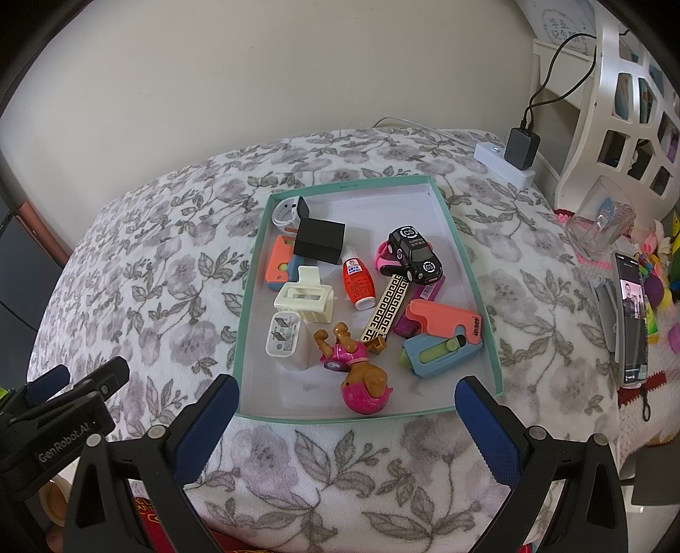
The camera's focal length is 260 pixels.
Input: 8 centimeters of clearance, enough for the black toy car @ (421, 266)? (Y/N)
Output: Y
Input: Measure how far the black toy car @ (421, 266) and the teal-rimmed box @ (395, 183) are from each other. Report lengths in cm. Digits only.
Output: 16.6
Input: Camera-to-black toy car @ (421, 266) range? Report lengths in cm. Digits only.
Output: 23.7
